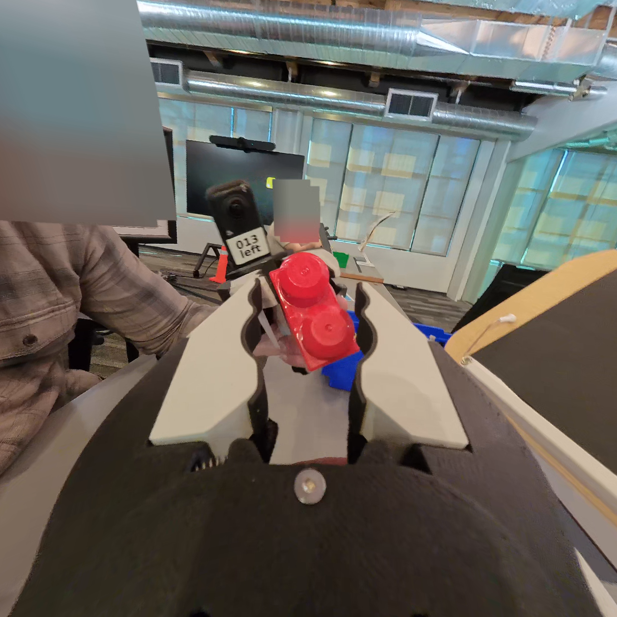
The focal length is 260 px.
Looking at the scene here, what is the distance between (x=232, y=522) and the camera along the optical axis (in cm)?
4.5

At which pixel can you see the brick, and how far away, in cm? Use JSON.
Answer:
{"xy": [314, 314], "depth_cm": 14.0}

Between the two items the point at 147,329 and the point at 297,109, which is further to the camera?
the point at 297,109

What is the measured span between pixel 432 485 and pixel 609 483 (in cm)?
19.7

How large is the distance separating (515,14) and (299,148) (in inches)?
120.47

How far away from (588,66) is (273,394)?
4.112m

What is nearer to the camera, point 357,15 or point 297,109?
point 357,15

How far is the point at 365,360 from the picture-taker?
0.084m

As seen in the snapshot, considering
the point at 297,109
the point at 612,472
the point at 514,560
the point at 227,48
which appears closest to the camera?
the point at 514,560

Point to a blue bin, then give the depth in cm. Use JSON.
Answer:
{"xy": [340, 374], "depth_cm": 48.9}

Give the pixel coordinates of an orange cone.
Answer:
[220, 267]

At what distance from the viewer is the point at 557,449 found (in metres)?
0.180

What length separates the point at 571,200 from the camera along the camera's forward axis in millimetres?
4442

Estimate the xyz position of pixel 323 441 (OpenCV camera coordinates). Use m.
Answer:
(0.022, 0.195, 0.379)

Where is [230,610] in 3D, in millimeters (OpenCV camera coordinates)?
(-11, 43, 37)

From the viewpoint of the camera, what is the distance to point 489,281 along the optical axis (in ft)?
15.677

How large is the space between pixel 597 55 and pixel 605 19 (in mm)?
329

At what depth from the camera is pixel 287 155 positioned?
3.509 meters

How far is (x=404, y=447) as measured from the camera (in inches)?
2.50

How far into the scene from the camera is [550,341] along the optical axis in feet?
0.854
